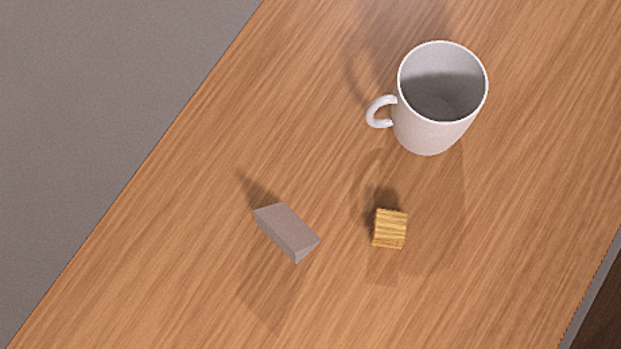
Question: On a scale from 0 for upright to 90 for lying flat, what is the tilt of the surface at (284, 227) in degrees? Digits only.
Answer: 34

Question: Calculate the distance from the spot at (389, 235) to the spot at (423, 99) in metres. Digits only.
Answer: 0.187

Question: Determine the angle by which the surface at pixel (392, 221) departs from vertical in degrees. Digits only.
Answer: 90

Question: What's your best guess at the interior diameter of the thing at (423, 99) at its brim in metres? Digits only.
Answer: 0.091

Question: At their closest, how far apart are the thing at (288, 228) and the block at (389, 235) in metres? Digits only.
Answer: 0.055

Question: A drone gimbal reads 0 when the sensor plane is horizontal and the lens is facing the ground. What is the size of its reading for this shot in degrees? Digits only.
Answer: 20

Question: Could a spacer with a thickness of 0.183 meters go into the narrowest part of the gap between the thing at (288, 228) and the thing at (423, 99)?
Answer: no

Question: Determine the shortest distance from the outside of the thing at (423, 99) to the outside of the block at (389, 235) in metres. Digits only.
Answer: 0.078

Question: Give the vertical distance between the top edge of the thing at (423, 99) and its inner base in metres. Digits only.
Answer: 0.105

